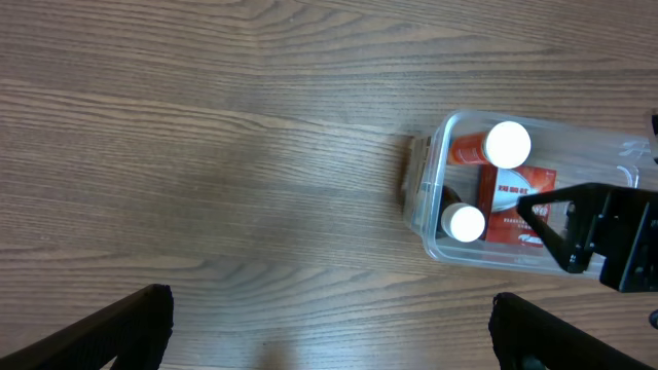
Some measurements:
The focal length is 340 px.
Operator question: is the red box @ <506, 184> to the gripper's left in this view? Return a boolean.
False
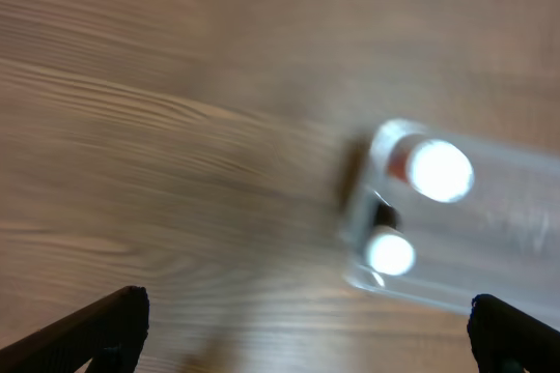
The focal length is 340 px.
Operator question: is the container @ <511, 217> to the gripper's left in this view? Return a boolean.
False
